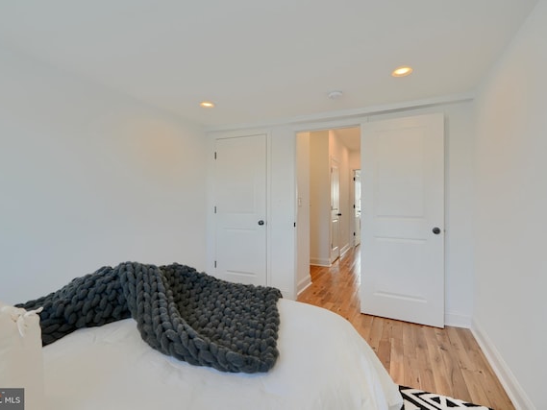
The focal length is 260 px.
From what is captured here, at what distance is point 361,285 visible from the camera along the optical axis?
273 cm

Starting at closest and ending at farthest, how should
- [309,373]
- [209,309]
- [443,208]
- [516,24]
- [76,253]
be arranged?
[309,373], [209,309], [516,24], [76,253], [443,208]

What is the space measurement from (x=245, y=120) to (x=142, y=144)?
1.20m

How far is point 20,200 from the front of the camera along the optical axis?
1.64 metres

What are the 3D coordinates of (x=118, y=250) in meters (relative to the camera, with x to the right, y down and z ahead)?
(-1.40, 0.41, 2.26)

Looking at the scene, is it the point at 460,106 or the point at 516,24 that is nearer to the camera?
the point at 516,24

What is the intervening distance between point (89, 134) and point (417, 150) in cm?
292

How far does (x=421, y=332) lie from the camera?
2342mm

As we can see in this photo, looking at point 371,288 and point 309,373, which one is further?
point 371,288

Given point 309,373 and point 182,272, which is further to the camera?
point 182,272

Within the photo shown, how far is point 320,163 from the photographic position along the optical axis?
15.2 ft

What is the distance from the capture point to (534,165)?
135 cm

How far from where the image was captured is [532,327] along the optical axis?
137 centimetres

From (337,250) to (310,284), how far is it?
180cm

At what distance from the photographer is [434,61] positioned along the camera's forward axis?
6.00ft

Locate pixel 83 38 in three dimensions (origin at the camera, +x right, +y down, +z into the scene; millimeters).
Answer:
(-1152, -1005, 1503)

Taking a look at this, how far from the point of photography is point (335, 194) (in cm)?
506

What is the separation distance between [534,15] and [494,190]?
1048 mm

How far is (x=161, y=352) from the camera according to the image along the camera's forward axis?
0.82 meters

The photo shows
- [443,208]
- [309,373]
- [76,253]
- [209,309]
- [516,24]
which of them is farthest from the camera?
[443,208]

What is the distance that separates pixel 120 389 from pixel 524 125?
7.12 feet

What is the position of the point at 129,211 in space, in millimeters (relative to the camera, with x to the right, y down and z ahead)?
(-1373, 63, 2379)

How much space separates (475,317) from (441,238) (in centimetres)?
72
